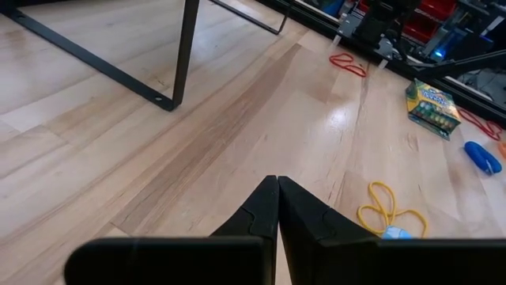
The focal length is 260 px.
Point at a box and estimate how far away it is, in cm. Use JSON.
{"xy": [432, 112], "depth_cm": 39.7}
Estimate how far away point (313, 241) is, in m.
0.060
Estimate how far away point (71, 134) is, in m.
0.188
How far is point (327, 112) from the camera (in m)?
0.330
